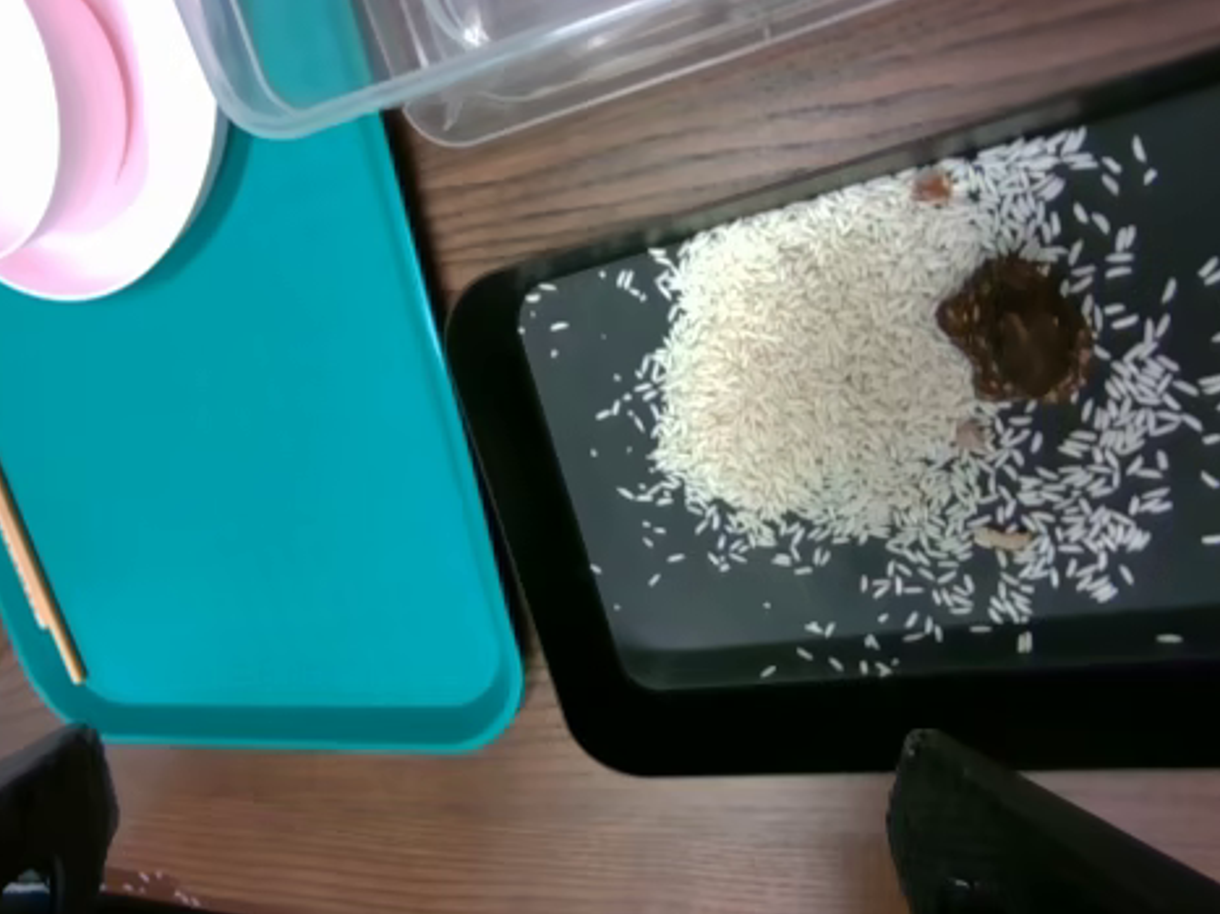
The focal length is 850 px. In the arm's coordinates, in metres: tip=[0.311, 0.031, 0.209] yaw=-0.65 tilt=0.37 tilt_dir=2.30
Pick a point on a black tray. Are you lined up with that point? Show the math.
Black tray: at (1106, 701)
Going straight down, the gripper lands at: (726, 360)
Offset right in the picture ≈ 0.129 m
Offset up in the picture ≈ -0.097 m
Picture right, in the arm's axes = (cos(yaw), sin(yaw)) = (cos(-0.65), sin(-0.65)) = (0.796, -0.605)
Picture up, in the arm's axes = (-sin(yaw), cos(yaw)) = (0.605, 0.796)
Move = offset right × picture right + offset up × picture up = 0.129 × (0.796, -0.605) + (-0.097) × (0.605, 0.796) = (0.044, -0.155) m
Target = tip + move = (0.311, 0.031) + (0.044, -0.155) = (0.355, -0.124) m
Distance to move = √(0.044² + (-0.155)²) = 0.161 m
Lined up (within 0.02 m)? 0.161 ≥ 0.02, so no
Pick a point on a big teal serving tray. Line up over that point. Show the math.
Big teal serving tray: at (218, 406)
Going straight down, the gripper lands at: (726, 360)
Offset right in the picture ≈ -0.213 m
Offset up in the picture ≈ -0.042 m
Picture right, in the arm's axes = (cos(yaw), sin(yaw)) = (cos(-0.65), sin(-0.65)) = (0.796, -0.605)
Picture up, in the arm's axes = (-sin(yaw), cos(yaw)) = (0.605, 0.796)
Move = offset right × picture right + offset up × picture up = -0.213 × (0.796, -0.605) + (-0.042) × (0.605, 0.796) = (-0.195, 0.095) m
Target = tip + move = (0.311, 0.031) + (-0.195, 0.095) = (0.116, 0.126) m
Distance to move = √((-0.195)² + 0.095²) = 0.217 m
Lined up before the move (within 0.02 m)? 0.217 ≥ 0.02, so no
